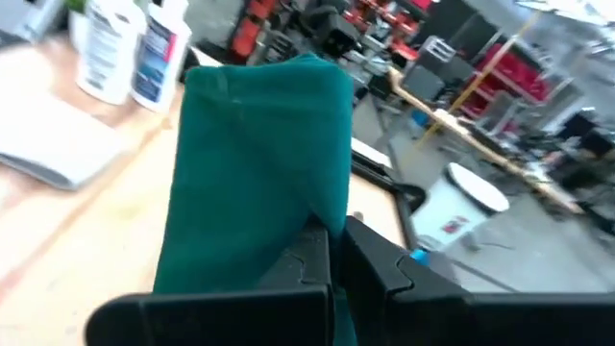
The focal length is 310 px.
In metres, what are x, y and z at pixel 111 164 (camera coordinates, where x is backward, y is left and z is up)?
(-0.395, 0.251, 0.014)

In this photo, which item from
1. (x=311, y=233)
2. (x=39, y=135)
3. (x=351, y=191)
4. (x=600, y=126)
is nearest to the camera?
(x=311, y=233)

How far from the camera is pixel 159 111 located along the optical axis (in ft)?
1.701

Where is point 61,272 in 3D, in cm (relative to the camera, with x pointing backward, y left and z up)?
(-28.2, 22.7, -8.9)

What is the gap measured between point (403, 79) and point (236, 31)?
1370mm

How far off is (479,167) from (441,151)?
1.817 ft

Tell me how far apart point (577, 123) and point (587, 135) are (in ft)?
0.800

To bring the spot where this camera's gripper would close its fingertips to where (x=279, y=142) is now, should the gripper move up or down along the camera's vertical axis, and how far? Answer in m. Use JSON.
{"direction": "up", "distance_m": 0.029}

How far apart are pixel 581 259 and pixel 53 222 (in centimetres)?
546.2

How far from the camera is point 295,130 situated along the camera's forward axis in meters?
0.103

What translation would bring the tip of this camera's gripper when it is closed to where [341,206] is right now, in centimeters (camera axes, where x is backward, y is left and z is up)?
(0.9, 0.0, 0.9)

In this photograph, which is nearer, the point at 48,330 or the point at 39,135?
the point at 48,330

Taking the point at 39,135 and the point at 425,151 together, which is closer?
the point at 39,135

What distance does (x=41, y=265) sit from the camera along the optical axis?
0.916ft

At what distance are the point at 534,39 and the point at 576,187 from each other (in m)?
2.322

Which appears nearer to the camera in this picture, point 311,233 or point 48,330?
point 311,233

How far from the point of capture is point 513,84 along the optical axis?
4.198 meters

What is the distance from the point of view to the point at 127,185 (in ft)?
1.262

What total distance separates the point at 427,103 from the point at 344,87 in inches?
91.14

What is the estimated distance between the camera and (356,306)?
0.083 m

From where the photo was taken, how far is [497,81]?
165.79 inches

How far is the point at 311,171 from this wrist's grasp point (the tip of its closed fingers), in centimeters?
2.3

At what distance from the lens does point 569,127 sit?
4.326 metres

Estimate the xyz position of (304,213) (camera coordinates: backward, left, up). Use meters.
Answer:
(-0.104, 0.002, -0.013)

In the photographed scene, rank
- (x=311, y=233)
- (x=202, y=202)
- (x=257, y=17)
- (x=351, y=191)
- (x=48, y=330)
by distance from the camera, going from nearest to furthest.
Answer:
(x=311, y=233) → (x=202, y=202) → (x=48, y=330) → (x=351, y=191) → (x=257, y=17)

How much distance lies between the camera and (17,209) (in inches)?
11.89

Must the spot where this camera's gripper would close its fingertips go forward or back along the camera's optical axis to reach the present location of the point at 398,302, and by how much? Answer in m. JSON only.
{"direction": "back", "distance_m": 0.052}
